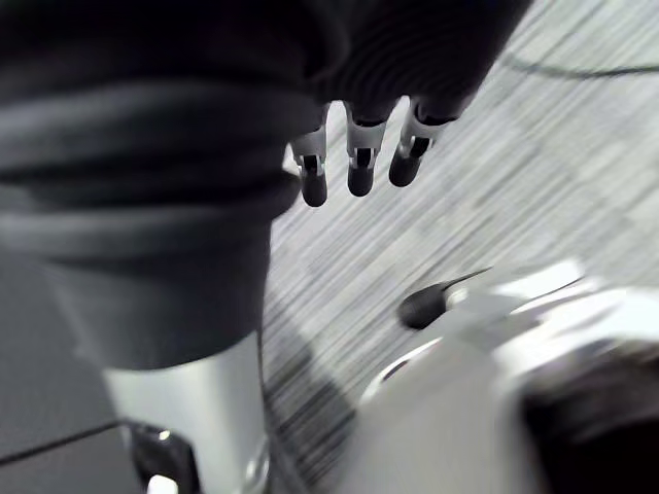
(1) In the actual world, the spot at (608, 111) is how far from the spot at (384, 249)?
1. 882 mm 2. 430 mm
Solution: 2
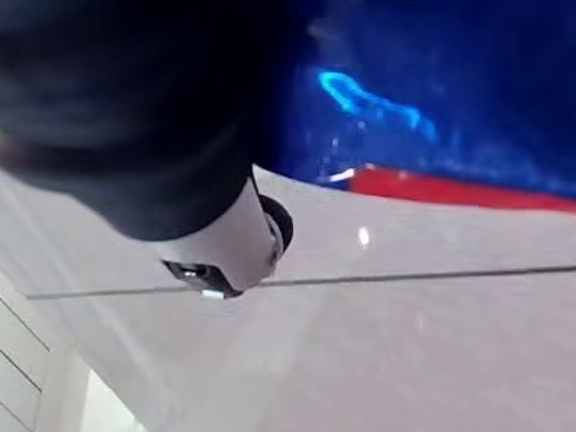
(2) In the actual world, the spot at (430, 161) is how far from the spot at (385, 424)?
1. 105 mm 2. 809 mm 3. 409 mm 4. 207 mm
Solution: 2
